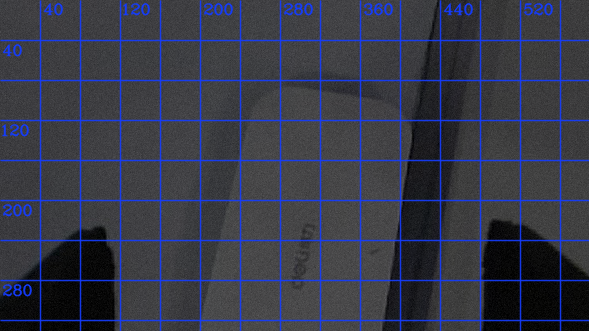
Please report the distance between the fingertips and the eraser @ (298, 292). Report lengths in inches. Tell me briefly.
My estimate: 5.6 inches.
